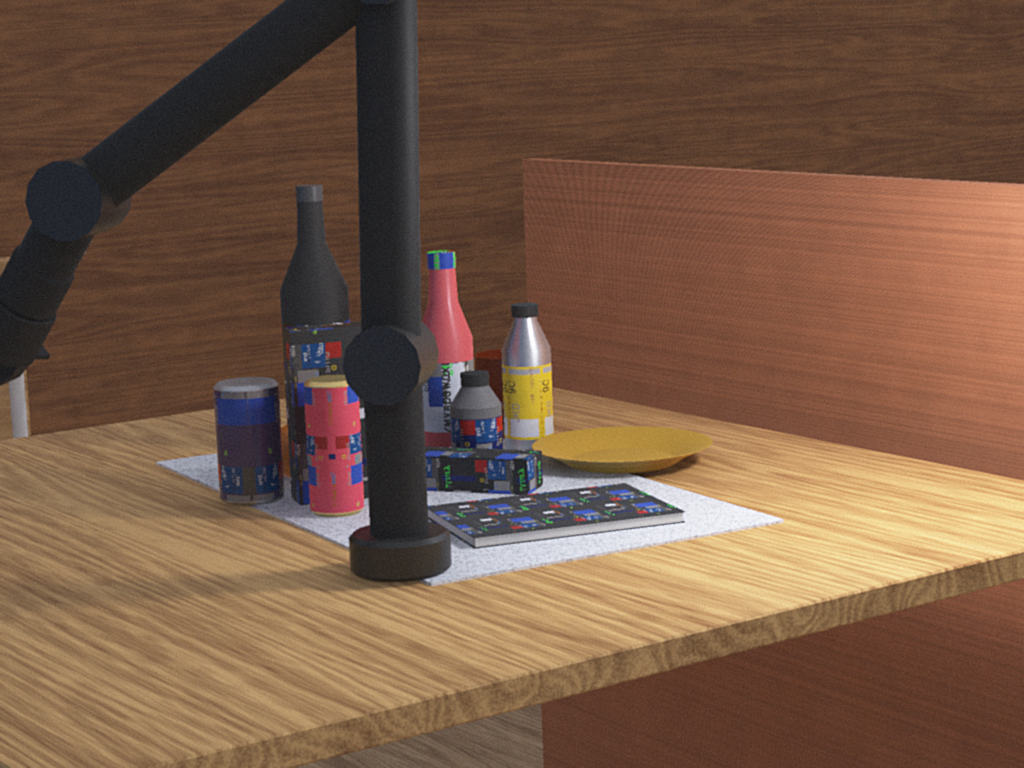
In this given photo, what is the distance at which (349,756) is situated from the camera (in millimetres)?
3667

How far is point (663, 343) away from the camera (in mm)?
2786

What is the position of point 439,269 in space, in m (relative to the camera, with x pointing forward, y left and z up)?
(2.288, 0.077, 0.122)

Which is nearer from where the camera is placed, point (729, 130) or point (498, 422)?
point (498, 422)

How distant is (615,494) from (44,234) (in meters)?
0.623

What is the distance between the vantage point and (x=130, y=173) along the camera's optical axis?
1810 millimetres

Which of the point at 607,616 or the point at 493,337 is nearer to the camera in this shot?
the point at 607,616

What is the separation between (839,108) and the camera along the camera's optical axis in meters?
5.941

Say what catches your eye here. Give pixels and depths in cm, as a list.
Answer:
- bottle [476, 413]: 222.6 cm

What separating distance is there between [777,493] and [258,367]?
2.972 meters

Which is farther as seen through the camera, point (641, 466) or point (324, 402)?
point (641, 466)

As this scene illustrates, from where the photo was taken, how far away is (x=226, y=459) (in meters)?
2.160

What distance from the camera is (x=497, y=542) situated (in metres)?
1.963

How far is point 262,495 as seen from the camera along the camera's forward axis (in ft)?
7.095

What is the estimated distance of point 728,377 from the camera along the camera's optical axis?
268.8 cm

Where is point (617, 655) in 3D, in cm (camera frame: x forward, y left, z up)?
(163.6, -8.0, -20.7)

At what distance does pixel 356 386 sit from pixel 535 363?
558mm

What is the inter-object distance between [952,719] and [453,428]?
0.684 m
